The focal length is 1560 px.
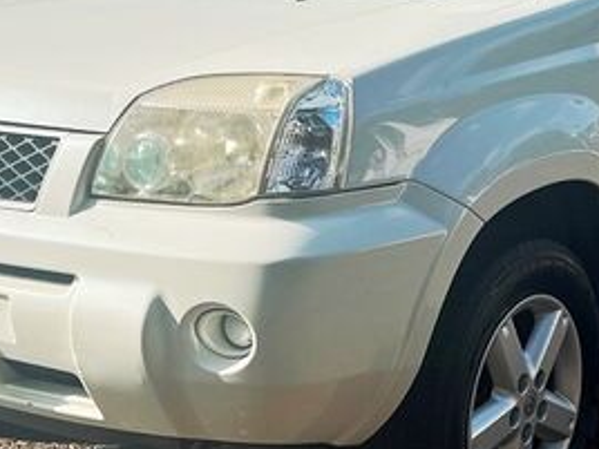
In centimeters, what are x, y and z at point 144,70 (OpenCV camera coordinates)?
(-32, -32, 322)

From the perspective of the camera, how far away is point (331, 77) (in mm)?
3093

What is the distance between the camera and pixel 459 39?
3.35 metres

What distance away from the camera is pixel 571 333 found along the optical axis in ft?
12.1

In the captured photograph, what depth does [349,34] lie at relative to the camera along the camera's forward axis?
11.0 feet

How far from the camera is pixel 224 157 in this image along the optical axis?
3.06m

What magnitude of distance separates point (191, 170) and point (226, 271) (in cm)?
25

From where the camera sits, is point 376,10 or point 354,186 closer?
point 354,186

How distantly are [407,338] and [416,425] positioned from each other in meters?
0.24

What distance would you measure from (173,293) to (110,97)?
1.45 feet

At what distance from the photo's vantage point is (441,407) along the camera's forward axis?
327 centimetres

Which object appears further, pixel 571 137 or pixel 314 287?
pixel 571 137

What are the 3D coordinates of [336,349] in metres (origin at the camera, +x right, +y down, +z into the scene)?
(0.07, 0.24, 3.02)

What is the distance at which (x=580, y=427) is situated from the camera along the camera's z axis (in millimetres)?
3794

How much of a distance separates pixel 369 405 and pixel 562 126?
817 millimetres

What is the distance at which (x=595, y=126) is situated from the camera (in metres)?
3.61

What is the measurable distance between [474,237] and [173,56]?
0.74m

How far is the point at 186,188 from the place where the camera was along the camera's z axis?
121 inches

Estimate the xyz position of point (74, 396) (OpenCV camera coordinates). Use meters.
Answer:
(-0.45, 0.35, 3.19)

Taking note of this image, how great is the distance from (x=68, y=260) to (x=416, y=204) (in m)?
0.70
